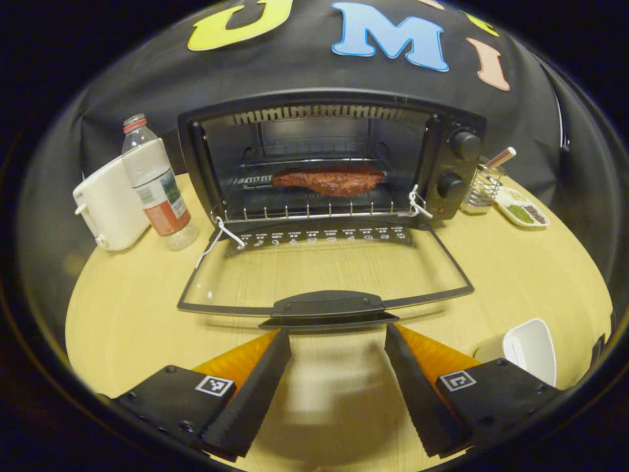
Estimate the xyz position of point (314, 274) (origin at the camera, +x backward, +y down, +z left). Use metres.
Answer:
(-0.235, 0.049, 0.000)

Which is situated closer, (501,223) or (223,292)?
(223,292)

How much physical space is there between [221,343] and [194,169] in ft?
0.728

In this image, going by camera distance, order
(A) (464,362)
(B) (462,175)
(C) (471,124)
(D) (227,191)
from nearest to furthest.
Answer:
(A) (464,362), (C) (471,124), (B) (462,175), (D) (227,191)

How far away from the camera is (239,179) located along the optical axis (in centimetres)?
31.4

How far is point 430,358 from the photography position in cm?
8.4

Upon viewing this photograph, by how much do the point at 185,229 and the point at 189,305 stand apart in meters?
0.179

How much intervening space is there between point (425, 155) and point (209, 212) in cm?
28.9

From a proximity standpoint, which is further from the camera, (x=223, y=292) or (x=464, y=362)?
(x=223, y=292)

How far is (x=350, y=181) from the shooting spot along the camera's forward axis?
0.750ft

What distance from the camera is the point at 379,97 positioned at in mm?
152

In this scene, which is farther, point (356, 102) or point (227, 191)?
point (227, 191)

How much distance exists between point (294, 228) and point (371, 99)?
0.192 metres

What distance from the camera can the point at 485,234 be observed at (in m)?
0.268

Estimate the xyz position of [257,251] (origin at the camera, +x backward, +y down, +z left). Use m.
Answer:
(-0.269, 0.023, 0.076)

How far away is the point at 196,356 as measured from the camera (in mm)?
156

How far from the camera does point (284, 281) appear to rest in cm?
23.0

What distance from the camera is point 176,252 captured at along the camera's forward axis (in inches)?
11.27

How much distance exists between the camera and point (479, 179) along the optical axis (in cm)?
27.2

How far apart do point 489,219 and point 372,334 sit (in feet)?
1.112

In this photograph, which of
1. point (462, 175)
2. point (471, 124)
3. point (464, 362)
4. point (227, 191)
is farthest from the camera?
point (227, 191)

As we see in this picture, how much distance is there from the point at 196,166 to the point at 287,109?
0.129m

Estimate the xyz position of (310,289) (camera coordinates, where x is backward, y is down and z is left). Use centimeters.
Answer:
(-21.9, 6.5, 0.4)
